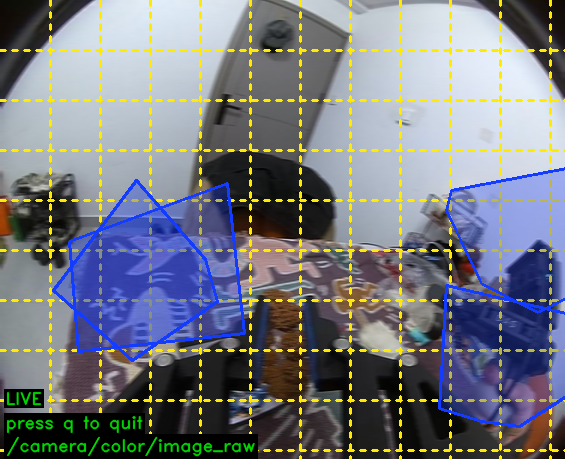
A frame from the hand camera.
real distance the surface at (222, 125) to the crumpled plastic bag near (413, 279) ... 1.49 meters.
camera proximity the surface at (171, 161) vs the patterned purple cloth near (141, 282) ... The patterned purple cloth near (141, 282).
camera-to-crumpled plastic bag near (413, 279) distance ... 0.52 meters.
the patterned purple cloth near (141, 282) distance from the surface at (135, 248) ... 0.09 meters.
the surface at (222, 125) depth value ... 1.34 meters.
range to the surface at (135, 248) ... 0.37 meters.
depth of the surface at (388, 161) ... 1.05 meters.
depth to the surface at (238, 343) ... 0.08 meters.
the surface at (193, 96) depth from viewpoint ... 1.12 meters.
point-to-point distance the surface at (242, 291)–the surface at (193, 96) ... 1.42 meters.
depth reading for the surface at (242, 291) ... 0.40 meters.
